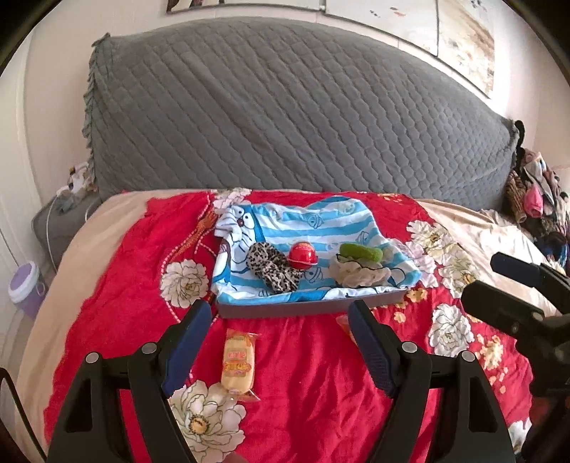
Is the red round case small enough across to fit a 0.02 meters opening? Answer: no
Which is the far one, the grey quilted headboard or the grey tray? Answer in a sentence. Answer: Of the grey quilted headboard and the grey tray, the more distant from the viewpoint is the grey quilted headboard.
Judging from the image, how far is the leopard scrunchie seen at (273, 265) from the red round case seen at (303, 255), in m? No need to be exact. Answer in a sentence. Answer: Measured point to point, the leopard scrunchie seen at (273, 265) and the red round case are 0.05 meters apart.
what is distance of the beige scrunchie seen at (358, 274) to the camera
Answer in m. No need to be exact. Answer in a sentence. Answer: Along the camera's viewing axis, the beige scrunchie seen at (358, 274) is 0.31 meters out.
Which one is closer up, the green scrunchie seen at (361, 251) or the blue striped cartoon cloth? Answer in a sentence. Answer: The green scrunchie seen at (361, 251) and the blue striped cartoon cloth differ in depth, and the closer of them is the green scrunchie.
